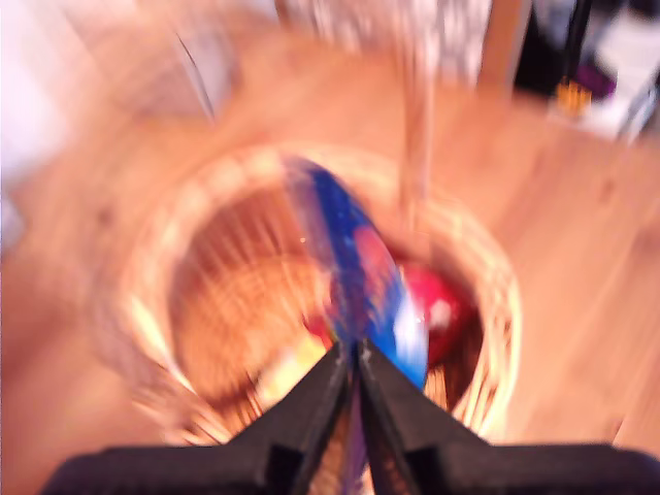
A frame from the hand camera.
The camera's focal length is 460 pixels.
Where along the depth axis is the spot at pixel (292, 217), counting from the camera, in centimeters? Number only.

33.7

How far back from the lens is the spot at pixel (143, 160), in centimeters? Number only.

50.3

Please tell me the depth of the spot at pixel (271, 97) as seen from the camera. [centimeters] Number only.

52.9

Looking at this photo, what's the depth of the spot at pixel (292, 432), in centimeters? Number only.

8.3

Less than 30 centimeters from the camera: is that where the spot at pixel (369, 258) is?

Yes

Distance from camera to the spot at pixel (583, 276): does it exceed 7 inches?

Yes

